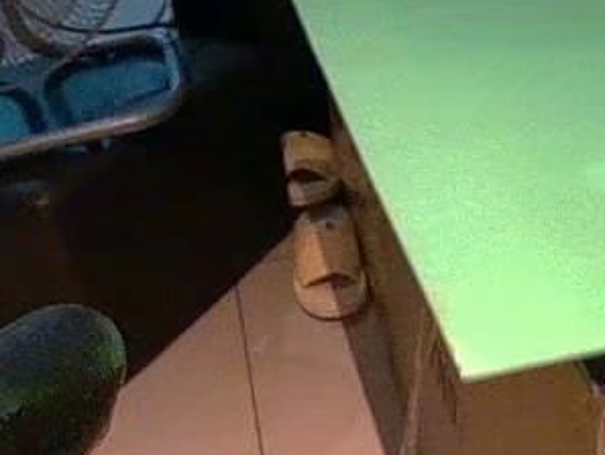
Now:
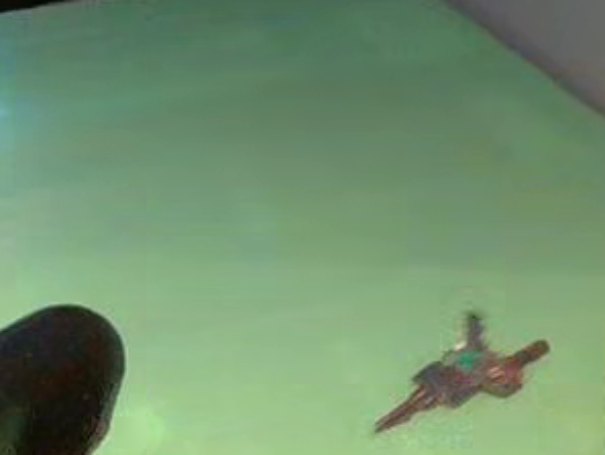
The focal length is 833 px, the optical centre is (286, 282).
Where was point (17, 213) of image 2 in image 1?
[414, 18]
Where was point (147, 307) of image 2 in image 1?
[571, 91]
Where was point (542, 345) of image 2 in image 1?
out of view
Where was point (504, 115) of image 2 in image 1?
out of view
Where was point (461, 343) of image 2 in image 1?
out of view
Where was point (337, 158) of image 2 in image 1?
out of view
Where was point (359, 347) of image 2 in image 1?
out of view
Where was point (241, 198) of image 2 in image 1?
out of view
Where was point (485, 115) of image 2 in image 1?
out of view
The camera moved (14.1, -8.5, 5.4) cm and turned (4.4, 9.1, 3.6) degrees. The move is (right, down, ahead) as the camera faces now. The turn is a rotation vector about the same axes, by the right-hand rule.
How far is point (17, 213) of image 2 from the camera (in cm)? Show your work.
Same point in image 1: (414, 18)
Lens distortion: small
With the camera's turn undone = (414, 18) rotated by (-4.4, -9.1, -3.6) degrees = (265, 86)
Disparity in x = 265 - 17 = 248 px
Pixels from centre = 265 - 286 = -21 px
Depth = (focal length * move right - pixels from centre * move ahead) / disparity = (833 * 14.1 - (-21) * 5.4) / 248 = (11745.3 - (-113.4)) / 248 = 11858.7 / 248 = 47.8 cm
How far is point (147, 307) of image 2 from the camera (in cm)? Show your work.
Same point in image 1: (571, 91)
Lens distortion: small
With the camera's turn undone = (571, 91) rotated by (-4.4, -9.1, -3.6) degrees = (417, 151)
Disparity in x = 417 - 147 = 270 px
Pixels from centre = 417 - 286 = 131 px
Depth = (focal length * move right - pixels from centre * move ahead) / disparity = (833 * 14.1 - 131 * 5.4) / 270 = (11745.3 - 707.4) / 270 = 11037.9 / 270 = 40.9 cm
